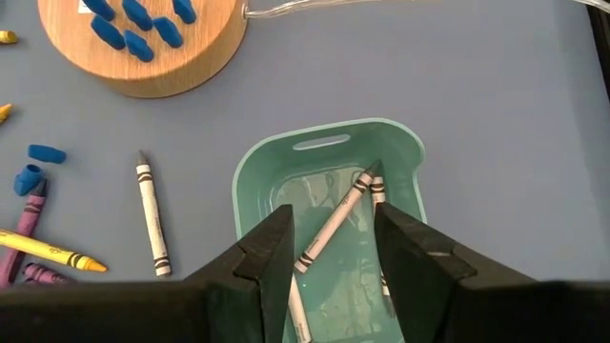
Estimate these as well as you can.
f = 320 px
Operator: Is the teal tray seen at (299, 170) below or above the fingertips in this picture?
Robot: Above
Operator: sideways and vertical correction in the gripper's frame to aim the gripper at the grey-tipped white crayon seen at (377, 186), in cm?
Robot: 4.0 centimeters right, 2.9 centimeters down
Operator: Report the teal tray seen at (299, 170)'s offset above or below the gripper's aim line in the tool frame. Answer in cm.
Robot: 2.1 centimeters down
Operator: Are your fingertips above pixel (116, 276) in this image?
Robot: Yes
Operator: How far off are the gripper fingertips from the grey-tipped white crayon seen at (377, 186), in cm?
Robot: 11.3 centimeters
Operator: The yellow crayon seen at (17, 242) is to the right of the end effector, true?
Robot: No
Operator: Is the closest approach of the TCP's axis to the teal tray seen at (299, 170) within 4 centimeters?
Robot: Yes
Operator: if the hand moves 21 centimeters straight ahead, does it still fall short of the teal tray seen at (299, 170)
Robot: No
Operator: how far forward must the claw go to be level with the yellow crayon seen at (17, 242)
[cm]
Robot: 8.1 centimeters
